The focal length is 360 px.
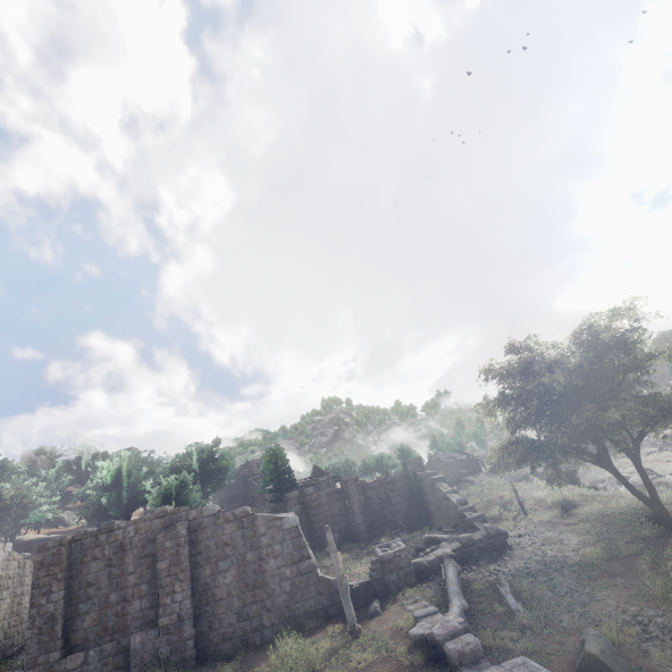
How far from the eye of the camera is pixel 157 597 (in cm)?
1520

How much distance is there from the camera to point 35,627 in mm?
14284

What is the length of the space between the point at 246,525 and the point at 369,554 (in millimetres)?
8771

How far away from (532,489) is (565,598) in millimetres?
16253

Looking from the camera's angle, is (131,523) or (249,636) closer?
(249,636)

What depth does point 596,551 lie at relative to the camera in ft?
47.3

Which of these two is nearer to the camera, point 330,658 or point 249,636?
point 330,658

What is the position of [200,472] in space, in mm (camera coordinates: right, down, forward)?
(-21157, 21823, 56171)

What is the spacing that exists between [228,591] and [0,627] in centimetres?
1487

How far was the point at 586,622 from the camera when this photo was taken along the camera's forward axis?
10.5 m

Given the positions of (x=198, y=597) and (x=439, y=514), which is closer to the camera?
(x=198, y=597)

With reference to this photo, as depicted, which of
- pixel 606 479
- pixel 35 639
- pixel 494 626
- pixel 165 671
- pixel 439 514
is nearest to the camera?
pixel 494 626

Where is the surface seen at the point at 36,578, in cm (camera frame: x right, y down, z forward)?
(-1251, 1027, 1500)

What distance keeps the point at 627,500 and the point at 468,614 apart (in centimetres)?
1559

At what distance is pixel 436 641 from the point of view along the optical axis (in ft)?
34.2

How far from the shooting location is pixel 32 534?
222 ft

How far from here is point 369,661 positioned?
437 inches

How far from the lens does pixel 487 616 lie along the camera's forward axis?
1199cm

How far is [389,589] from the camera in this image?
1552 centimetres

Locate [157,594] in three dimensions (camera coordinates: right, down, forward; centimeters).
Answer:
(-758, 1107, 1525)

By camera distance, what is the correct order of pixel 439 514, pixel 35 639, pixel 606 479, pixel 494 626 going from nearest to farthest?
1. pixel 494 626
2. pixel 35 639
3. pixel 439 514
4. pixel 606 479

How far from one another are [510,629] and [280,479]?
33.9 metres

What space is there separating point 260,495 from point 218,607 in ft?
170
